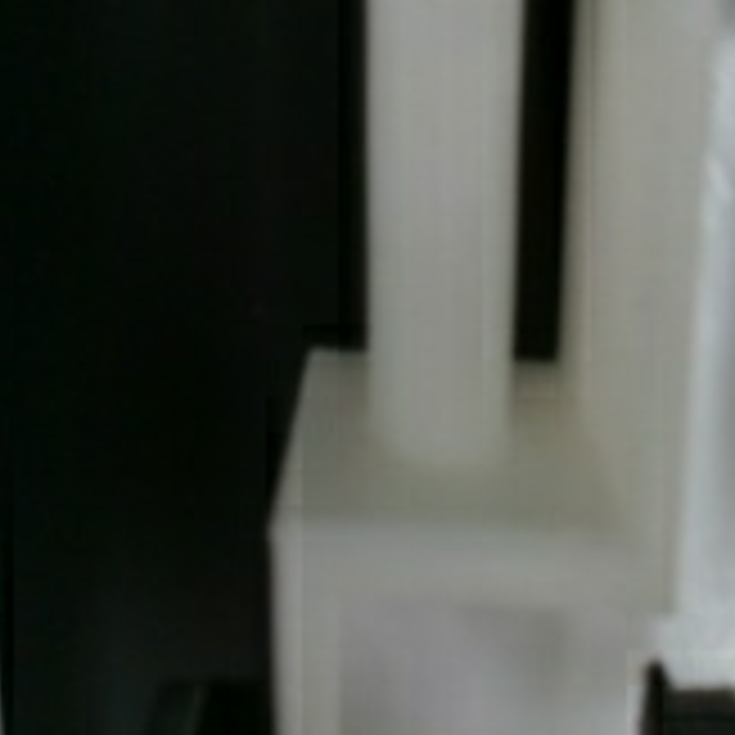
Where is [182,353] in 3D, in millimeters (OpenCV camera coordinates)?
(-23, -1, 90)

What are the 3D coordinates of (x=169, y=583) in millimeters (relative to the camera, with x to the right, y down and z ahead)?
(-26, 16, 95)

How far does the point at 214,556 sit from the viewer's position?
9.5cm

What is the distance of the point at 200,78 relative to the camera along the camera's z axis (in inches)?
3.32

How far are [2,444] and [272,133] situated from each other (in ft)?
0.133

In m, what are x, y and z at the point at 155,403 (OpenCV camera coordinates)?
(-0.026, 0.003, 0.091)

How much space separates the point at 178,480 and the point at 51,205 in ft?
0.078

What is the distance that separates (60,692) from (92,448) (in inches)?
0.80

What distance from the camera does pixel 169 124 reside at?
0.085 meters

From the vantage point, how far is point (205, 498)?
9.3 centimetres

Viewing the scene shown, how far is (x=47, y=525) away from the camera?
9.4cm

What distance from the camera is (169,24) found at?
0.274 feet

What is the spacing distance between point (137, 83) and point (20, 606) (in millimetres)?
42

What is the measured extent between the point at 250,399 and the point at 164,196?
0.017 metres

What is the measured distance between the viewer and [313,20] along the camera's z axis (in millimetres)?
83

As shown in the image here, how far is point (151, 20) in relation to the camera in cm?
8.3

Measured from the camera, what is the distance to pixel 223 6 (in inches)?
3.26
